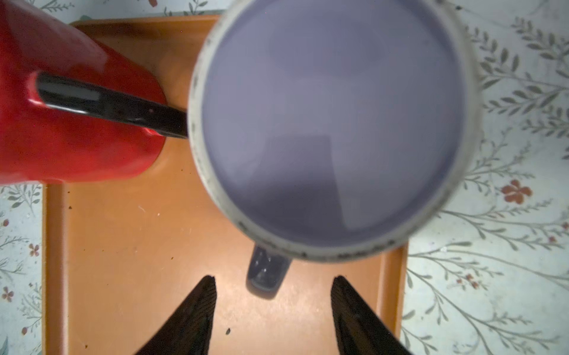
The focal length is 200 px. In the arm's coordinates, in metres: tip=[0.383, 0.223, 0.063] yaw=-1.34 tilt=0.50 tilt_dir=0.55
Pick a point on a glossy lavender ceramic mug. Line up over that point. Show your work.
Glossy lavender ceramic mug: at (335, 117)
Spot straight below the gripper: (284, 248)
Gap right in the image ~ 0.023 m
Gap up in the image ~ 0.064 m
Image right, in the arm's axes = (cos(yaw), sin(yaw)) = (cos(-1.34), sin(-1.34)) = (0.229, -0.973)
Image up, in the arm's axes = (-sin(yaw), cos(yaw)) = (0.973, 0.229)
Move = gap right * image right + gap up * image up = 0.023 * (0.229, -0.973) + 0.064 * (0.973, 0.229) = (0.068, -0.008) m
New position = tip + move = (0.383, 0.223) + (0.068, -0.008) = (0.451, 0.215) m
Length of the move = sqrt(0.068**2 + (-0.008)**2) = 0.068 m
Lined up to begin with (within 0.02 m)? 0.068 >= 0.02, so no
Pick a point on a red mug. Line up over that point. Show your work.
Red mug: at (60, 144)
Spot straight below the gripper: (284, 248)
Gap right in the image ~ -0.098 m
Gap up in the image ~ 0.063 m
Image right, in the arm's axes = (cos(yaw), sin(yaw)) = (cos(-1.34), sin(-1.34)) = (0.229, -0.973)
Image up, in the arm's axes = (-sin(yaw), cos(yaw)) = (0.973, 0.229)
Move = gap right * image right + gap up * image up = -0.098 * (0.229, -0.973) + 0.063 * (0.973, 0.229) = (0.039, 0.110) m
New position = tip + move = (0.383, 0.223) + (0.039, 0.110) = (0.422, 0.333) m
Length of the move = sqrt(0.039**2 + 0.110**2) = 0.117 m
Lined up to begin with (within 0.02 m)? 0.117 >= 0.02, so no
